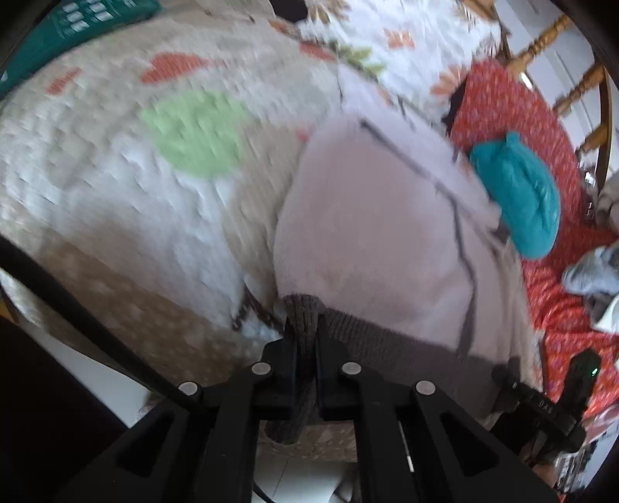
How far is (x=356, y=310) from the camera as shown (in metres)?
0.133

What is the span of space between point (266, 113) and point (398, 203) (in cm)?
14.2

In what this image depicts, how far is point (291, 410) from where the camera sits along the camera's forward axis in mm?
63

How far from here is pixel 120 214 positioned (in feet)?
0.309

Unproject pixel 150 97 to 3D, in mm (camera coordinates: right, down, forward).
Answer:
(-116, -120, 117)

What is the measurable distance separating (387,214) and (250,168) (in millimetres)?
115

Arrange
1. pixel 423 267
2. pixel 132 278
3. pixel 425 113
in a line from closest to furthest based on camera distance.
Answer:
pixel 132 278 < pixel 423 267 < pixel 425 113

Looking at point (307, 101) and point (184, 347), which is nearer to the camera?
point (184, 347)

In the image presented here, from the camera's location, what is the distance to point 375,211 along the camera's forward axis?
17.9 cm

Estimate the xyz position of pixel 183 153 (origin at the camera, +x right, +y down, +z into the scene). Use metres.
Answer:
(-0.074, -0.064, 0.120)

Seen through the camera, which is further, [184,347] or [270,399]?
[184,347]

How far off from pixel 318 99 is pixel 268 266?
235mm

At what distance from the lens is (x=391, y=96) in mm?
384

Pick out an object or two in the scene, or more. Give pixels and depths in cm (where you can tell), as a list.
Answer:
- pale pink sweater (371, 224): 17.0 cm
- red floral cloth (542, 124)
- teal garment (518, 197)
- grey ribbed hem (391, 344): 13.5 cm
- patchwork quilt (128, 185): 9.9 cm

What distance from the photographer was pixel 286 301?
0.116 meters

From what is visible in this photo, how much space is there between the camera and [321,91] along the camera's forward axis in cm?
26.1

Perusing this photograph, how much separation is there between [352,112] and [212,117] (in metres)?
0.171

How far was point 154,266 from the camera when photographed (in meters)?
0.098
